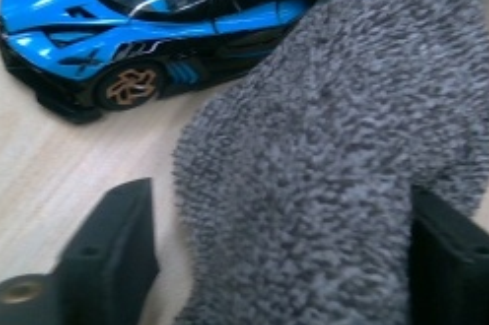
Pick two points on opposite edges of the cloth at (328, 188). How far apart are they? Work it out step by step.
True span ~ 7.0 cm
Opposite edges: (176, 188), (486, 188)
Span in the image = 486 - 176 = 310 px
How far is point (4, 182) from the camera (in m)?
0.126
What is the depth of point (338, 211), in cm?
6.8
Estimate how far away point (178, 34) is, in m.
0.132
